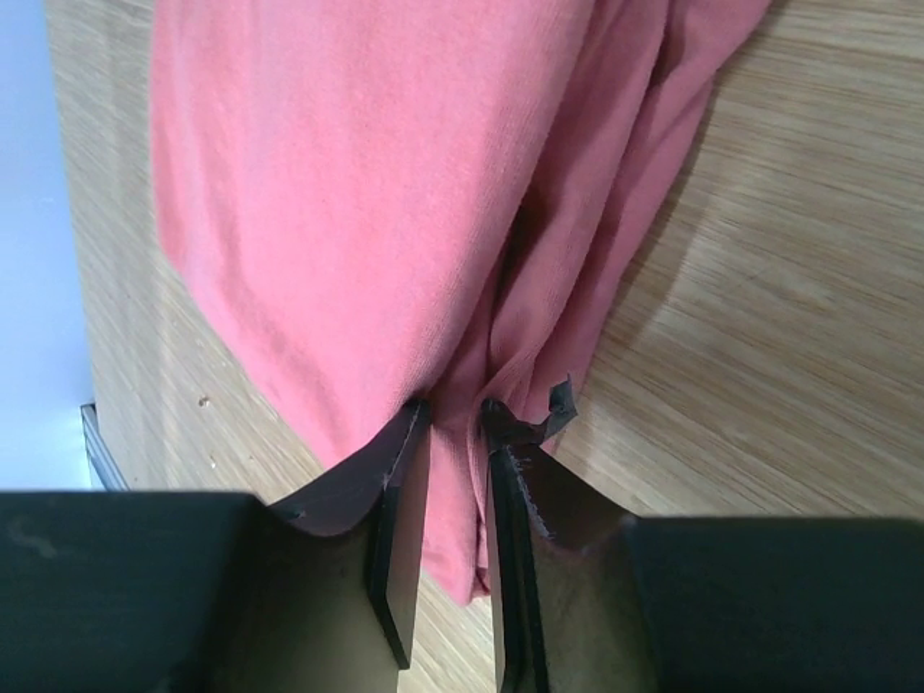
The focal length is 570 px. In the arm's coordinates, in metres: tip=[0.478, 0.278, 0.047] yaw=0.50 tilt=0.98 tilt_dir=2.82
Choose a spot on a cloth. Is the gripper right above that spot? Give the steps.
Cloth: pixel (409, 191)
Where the gripper would land: (459, 412)
Offset right in the picture ~ -0.004 m
Offset up in the picture ~ 0.057 m
Picture right, in the arm's axes = (cos(yaw), sin(yaw)) = (cos(0.50), sin(0.50)) = (0.878, 0.479)
Picture up, in the arm's axes = (-sin(yaw), cos(yaw)) = (-0.479, 0.878)
Move = offset right * picture right + offset up * picture up = -0.004 * (0.878, 0.479) + 0.057 * (-0.479, 0.878) = (-0.031, 0.048) m
New position = tip + move = (0.478, 0.278) + (-0.031, 0.048) = (0.447, 0.326) m
Length of the move = sqrt((-0.031)**2 + 0.048**2) = 0.057 m
Lined up (within 0.02 m)? 0.057 >= 0.02, so no
